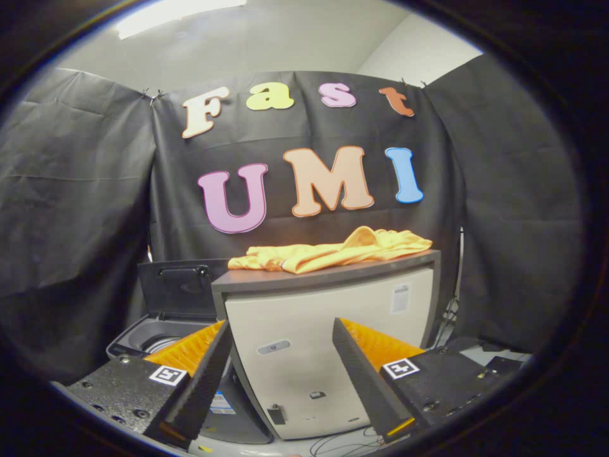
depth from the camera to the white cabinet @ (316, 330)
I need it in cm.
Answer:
roughly 27.4 cm
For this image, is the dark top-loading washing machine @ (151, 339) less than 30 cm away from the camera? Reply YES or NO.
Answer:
NO
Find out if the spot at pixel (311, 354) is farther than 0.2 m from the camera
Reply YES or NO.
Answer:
YES
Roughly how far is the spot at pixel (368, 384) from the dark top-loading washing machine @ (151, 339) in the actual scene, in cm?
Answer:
roughly 69.5 cm
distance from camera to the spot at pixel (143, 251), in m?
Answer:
roughly 0.645 m
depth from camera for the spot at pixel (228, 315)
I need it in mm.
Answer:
roughly 264 mm
